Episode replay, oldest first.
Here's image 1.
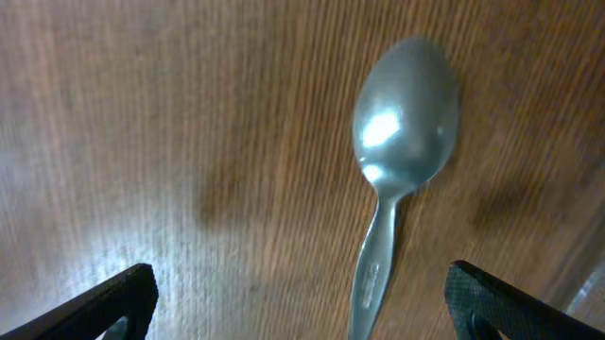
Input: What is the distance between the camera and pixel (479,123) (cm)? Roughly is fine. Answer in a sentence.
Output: The depth is 10 centimeters.
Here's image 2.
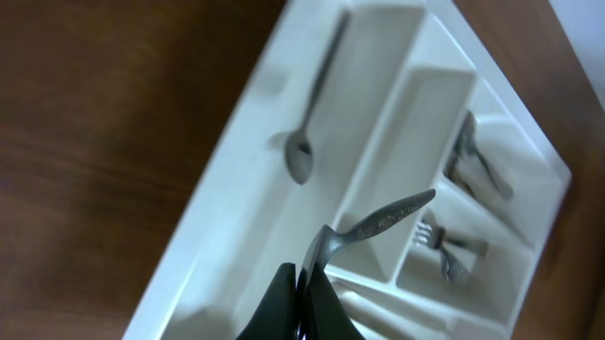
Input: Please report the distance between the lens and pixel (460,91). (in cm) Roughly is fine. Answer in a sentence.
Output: Its depth is about 26 centimeters.
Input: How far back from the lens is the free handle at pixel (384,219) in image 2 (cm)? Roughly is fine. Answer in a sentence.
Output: The free handle at pixel (384,219) in image 2 sits about 13 centimeters away.
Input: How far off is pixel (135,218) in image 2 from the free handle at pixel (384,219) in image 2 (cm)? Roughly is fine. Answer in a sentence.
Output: It comes to 15 centimeters.
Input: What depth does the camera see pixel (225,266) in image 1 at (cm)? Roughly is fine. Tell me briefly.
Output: About 12 centimeters from the camera.
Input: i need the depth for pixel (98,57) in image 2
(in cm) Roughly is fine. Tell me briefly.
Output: 16 centimeters.
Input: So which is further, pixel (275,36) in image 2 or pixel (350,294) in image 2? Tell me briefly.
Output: Pixel (350,294) in image 2, by depth.
